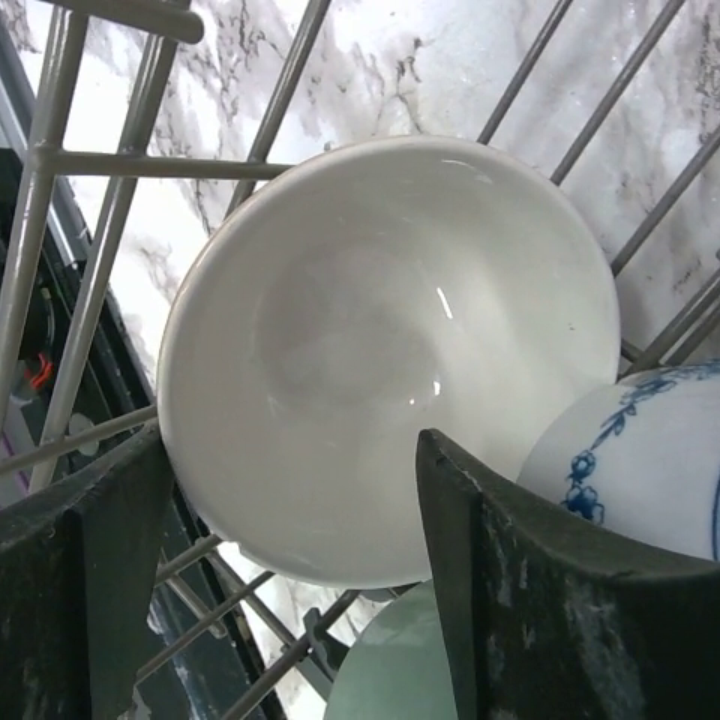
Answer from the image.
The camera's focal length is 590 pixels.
Q: Could you estimate how far the blue-patterned white bowl at (x=674, y=456) is from the fingertips of the gripper in cm? Tell me briefly.
A: About 8.3 cm.
